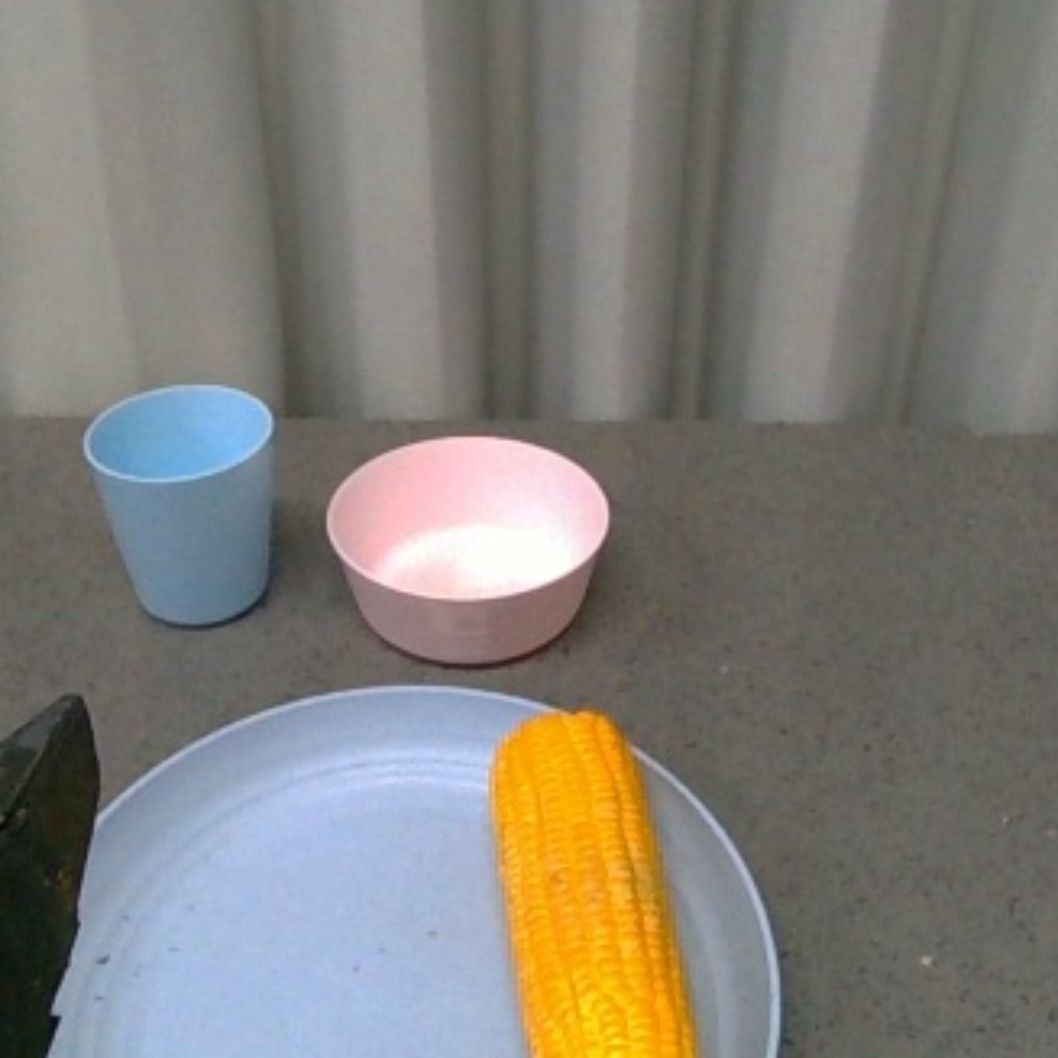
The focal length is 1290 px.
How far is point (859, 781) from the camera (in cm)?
46.7
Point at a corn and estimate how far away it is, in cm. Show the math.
Location: (584, 878)
Edge pixels: (515, 976), (677, 944)
Size in the image = √((677 − 515)² + (976 − 944)²) = 165 px
Real size ≈ 4.6 cm
Depth = focal length × real size / size in the image = 1290 × 4.6 / 165 = 36.0 cm
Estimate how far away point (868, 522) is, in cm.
61.2
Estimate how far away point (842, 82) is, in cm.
61.6
